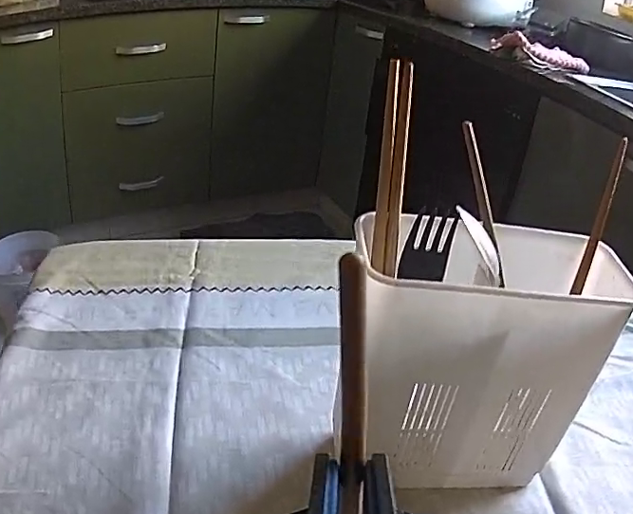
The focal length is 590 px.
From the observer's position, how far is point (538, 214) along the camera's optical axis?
47.24 inches

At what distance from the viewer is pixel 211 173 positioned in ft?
6.259

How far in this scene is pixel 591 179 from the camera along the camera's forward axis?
105.3cm

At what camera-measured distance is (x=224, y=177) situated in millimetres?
1942

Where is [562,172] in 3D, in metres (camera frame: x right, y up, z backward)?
(0.499, 0.185, -1.119)

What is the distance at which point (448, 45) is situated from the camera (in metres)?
1.356

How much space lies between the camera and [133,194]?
181.5 centimetres

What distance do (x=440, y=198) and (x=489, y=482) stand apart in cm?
122.4

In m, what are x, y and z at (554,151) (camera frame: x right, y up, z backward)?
(0.486, 0.229, -1.126)

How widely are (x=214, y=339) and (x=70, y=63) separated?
1.365 m

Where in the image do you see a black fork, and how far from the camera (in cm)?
(429,246), 30.3 cm

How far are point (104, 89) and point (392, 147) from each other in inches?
59.89

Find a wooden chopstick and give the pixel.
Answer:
[353, 355]

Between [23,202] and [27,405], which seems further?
[23,202]

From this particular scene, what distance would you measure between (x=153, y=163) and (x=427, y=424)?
1645 mm

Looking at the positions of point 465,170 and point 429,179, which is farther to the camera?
point 429,179

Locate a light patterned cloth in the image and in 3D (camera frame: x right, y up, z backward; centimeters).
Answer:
(125, 393), at (-13.3, -9.1, -38.2)

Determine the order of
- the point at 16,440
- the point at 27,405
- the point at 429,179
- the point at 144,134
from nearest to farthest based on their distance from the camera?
the point at 16,440 → the point at 27,405 → the point at 429,179 → the point at 144,134

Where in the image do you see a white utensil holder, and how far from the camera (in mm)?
(491, 364), 273 mm

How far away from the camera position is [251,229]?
1.953m

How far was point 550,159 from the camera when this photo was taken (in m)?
1.141
